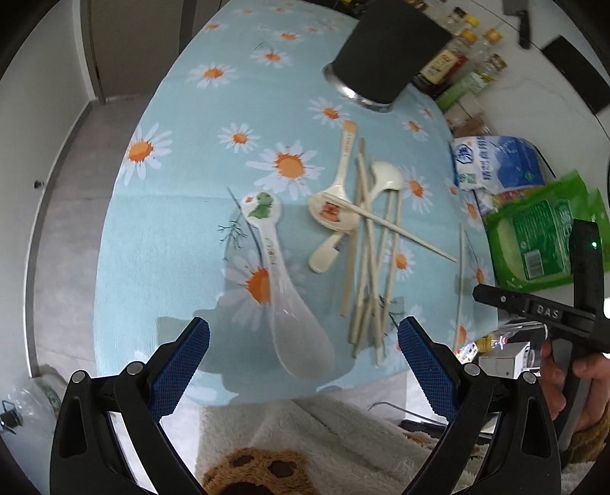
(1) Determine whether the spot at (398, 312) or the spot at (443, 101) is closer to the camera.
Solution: The spot at (398, 312).
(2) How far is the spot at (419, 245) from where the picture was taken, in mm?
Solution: 229 mm.
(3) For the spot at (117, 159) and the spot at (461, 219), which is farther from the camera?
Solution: The spot at (117, 159).
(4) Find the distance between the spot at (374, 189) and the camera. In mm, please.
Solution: 212 mm.
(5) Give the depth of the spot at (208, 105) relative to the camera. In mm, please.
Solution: 184 mm.
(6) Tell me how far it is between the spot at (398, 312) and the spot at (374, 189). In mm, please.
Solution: 117 mm.
